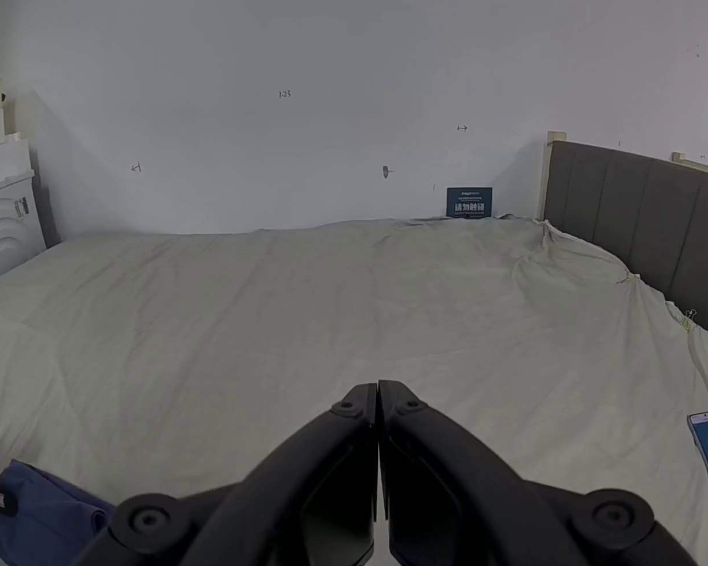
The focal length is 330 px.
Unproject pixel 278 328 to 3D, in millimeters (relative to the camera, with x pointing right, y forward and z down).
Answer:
(-136, 576, 82)

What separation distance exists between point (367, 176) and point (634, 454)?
105.5 cm

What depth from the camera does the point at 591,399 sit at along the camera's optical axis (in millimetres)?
355

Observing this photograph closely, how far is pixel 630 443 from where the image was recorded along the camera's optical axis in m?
0.282

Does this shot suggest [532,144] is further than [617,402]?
Yes

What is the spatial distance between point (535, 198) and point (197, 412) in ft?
4.143

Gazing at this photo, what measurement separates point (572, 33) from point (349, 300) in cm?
127.4

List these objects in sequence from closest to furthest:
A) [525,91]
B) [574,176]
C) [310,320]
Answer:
[310,320] → [574,176] → [525,91]

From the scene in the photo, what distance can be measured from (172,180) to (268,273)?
2.235 feet

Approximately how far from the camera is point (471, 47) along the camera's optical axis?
86.6 centimetres

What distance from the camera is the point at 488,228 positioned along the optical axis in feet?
3.150

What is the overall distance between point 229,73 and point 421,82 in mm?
667

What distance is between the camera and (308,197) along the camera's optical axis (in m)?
1.123

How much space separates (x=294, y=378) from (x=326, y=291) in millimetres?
259

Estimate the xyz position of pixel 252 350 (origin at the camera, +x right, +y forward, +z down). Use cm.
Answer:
(-16.8, 52.4, 11.3)

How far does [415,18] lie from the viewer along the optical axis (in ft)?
2.715

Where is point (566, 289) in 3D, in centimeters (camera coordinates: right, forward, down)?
(44.5, 59.3, 2.5)

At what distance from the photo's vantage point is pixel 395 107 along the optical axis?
97.8 cm

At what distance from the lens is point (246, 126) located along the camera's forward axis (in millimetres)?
1007

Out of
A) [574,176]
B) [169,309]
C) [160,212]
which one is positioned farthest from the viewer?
[160,212]

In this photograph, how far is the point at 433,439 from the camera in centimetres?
7.4

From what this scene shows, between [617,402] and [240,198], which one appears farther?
[240,198]

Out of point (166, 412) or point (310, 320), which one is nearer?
point (166, 412)
